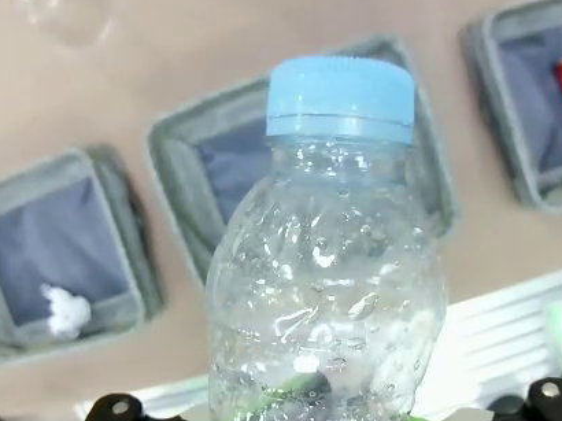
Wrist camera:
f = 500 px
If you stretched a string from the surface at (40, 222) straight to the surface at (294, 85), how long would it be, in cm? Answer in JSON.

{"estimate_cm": 61.4}

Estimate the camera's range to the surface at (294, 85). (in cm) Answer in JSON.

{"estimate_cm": 9.2}

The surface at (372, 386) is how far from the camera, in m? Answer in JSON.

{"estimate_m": 0.087}

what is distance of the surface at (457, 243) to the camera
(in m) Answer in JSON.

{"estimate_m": 0.571}

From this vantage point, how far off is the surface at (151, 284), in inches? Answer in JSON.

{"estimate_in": 22.8}

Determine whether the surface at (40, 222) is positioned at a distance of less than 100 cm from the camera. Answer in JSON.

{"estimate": true}

